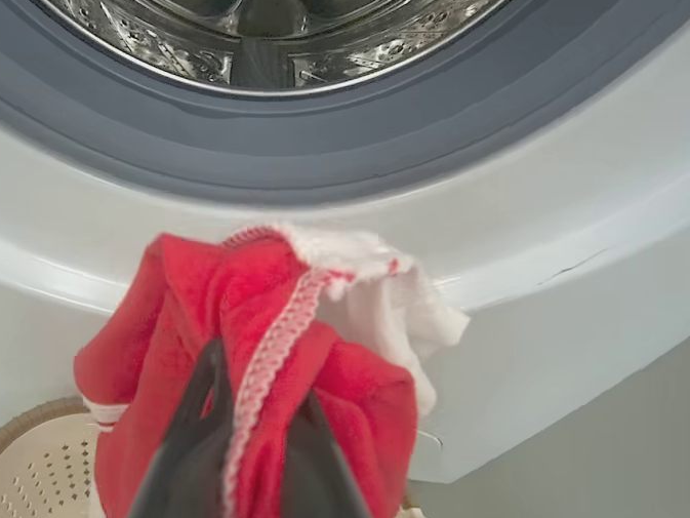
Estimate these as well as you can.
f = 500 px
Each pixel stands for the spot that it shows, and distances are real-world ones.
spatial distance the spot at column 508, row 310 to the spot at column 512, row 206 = 6.2 centimetres
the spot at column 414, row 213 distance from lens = 26.3 centimetres
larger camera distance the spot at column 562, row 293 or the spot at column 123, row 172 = the spot at column 562, row 293
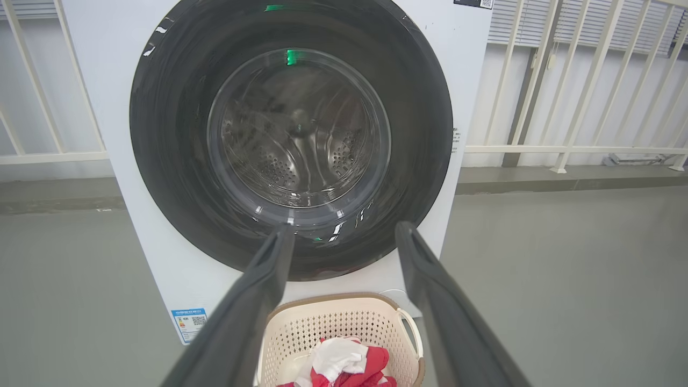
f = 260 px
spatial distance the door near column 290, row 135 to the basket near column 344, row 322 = 43.5 centimetres
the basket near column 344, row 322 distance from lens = 61.2 centimetres
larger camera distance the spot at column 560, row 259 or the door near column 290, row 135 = the spot at column 560, row 259
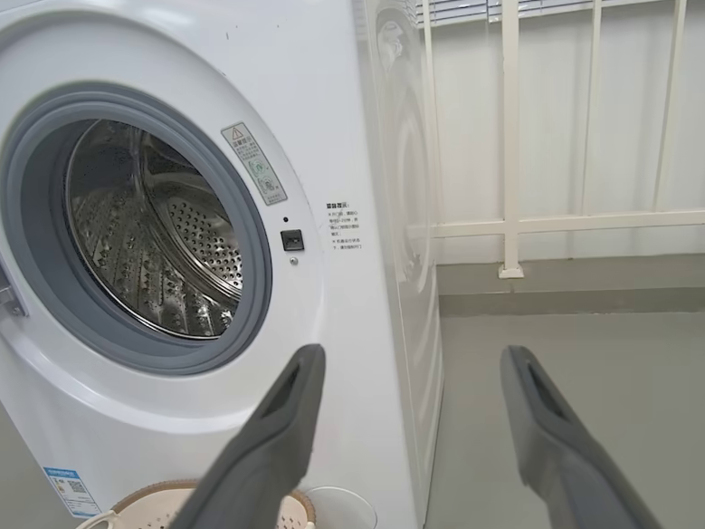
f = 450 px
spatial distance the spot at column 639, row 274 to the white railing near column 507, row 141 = 55.7 centimetres
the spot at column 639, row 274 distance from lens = 124.6 centimetres
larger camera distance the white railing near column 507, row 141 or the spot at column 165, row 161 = the white railing near column 507, row 141
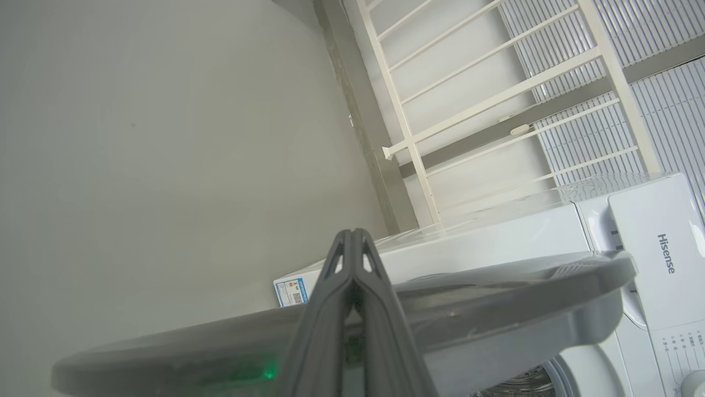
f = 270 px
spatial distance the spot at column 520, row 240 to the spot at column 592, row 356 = 20.0 centimetres
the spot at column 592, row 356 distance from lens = 38.8 centimetres
